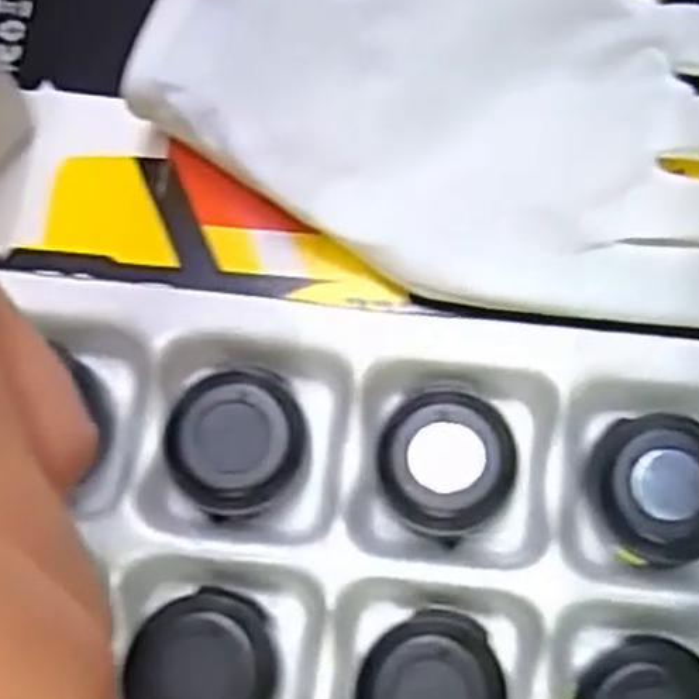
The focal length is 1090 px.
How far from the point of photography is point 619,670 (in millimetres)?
202

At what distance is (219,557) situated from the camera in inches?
8.45

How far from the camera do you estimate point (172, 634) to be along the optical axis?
210 mm

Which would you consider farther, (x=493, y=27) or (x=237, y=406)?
(x=493, y=27)

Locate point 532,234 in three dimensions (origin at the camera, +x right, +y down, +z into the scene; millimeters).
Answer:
(40, -25, 234)

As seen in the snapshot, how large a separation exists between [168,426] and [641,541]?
0.096 meters

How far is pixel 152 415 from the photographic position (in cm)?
22.5

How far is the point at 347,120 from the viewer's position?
23.8 centimetres

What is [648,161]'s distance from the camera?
0.787 feet

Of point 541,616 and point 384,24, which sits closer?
point 541,616

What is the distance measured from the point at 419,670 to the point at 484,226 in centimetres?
9.3

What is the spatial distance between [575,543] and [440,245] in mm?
68

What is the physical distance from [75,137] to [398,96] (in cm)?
7.8

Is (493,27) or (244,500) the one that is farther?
(493,27)

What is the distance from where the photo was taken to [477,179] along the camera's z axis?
238 mm

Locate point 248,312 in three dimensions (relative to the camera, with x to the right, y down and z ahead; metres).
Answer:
(-0.021, -0.008, 0.225)

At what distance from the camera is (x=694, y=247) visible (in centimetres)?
23.5

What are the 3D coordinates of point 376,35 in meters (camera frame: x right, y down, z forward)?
(0.006, -0.069, 0.238)

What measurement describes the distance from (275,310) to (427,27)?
0.241 ft

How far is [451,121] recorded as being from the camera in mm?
240

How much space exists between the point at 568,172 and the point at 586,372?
48mm
